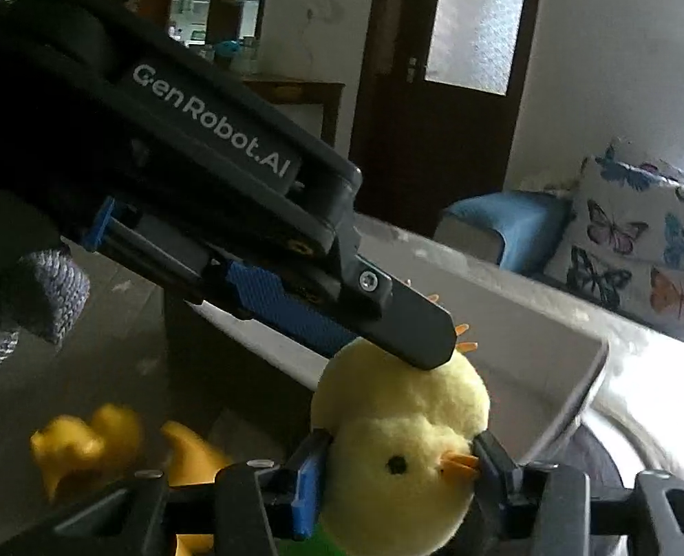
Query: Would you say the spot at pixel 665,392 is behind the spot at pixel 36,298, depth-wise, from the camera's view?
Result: yep
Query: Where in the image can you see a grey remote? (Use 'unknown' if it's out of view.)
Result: unknown
